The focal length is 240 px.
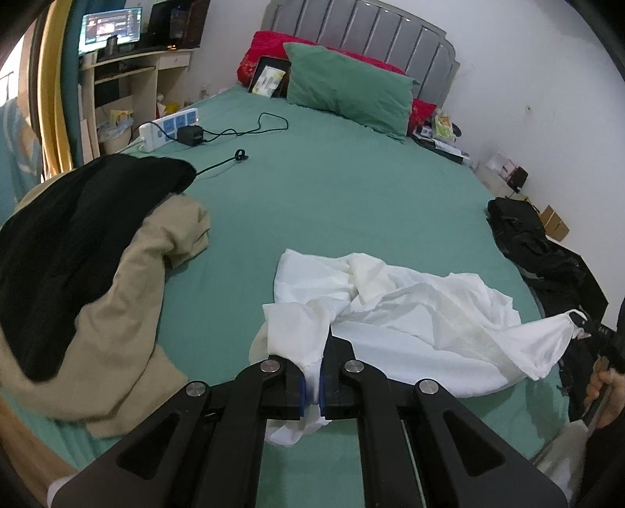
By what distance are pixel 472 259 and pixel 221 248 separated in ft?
1.70

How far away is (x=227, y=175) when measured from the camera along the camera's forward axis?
0.44 m

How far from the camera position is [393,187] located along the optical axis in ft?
1.93

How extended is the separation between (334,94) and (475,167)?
168.1cm

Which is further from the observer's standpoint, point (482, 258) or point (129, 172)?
point (482, 258)

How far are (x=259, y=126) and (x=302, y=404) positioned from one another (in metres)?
0.76

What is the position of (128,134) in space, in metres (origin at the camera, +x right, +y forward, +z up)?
(-1.088, 1.024, 0.739)

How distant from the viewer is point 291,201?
42.8 cm

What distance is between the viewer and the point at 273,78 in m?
0.98

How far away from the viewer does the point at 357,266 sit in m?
0.31

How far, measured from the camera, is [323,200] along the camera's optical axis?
1.488 ft

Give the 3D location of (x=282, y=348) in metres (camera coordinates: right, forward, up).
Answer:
(-0.010, 0.092, -0.037)

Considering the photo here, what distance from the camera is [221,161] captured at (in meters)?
0.47

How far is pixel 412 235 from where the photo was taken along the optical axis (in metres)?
0.46

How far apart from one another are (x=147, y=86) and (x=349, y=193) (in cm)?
156.7

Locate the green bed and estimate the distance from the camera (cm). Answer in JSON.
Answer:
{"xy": [332, 187], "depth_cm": 49.8}

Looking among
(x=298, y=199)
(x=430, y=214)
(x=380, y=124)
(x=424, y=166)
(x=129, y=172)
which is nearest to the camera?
(x=129, y=172)

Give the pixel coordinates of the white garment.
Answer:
(410, 312)

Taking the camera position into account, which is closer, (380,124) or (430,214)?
(430,214)
